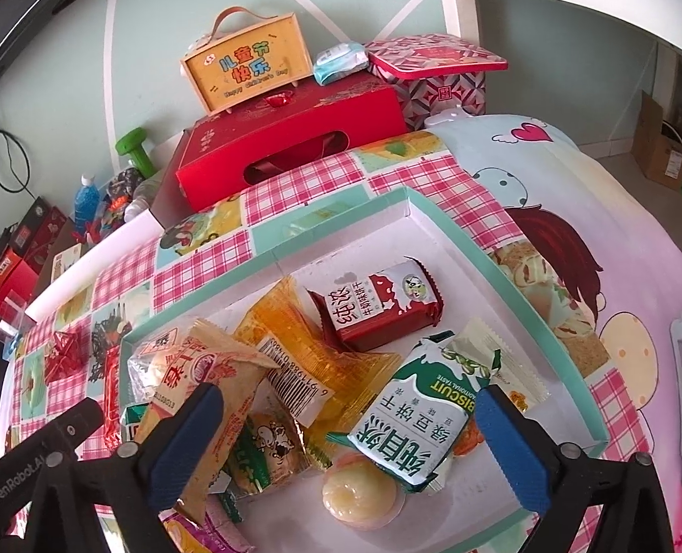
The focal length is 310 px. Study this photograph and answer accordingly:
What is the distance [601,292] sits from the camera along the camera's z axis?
0.158m

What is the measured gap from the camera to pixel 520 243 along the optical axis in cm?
20.5

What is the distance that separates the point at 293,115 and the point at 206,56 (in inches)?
8.48

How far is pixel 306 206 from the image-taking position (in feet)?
0.931

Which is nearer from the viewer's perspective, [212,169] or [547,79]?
[212,169]

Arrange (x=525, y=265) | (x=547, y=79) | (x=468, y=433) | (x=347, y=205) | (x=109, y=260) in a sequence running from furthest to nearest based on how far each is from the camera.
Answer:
1. (x=547, y=79)
2. (x=109, y=260)
3. (x=347, y=205)
4. (x=525, y=265)
5. (x=468, y=433)

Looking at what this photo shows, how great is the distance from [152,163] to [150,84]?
0.603ft

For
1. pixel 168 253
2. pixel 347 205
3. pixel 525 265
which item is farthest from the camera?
pixel 168 253

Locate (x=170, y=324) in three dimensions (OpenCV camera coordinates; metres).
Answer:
(-0.151, 0.040, 0.237)

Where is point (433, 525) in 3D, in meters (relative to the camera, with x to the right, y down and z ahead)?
(0.049, 0.132, 0.116)

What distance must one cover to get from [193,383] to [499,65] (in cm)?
54.3

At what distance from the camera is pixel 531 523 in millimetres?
97

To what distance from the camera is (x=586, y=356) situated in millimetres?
142

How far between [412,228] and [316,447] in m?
0.177

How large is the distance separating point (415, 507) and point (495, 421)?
0.292 ft

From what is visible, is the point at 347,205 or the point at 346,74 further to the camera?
the point at 346,74

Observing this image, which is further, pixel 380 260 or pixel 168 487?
pixel 380 260

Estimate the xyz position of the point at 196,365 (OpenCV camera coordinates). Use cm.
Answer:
(-6.7, 4.0, 12.6)

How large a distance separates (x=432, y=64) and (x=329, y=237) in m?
0.327

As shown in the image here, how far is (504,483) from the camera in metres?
0.118

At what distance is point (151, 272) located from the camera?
0.975 ft

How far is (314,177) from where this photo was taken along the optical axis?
0.991 feet

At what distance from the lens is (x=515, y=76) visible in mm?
581
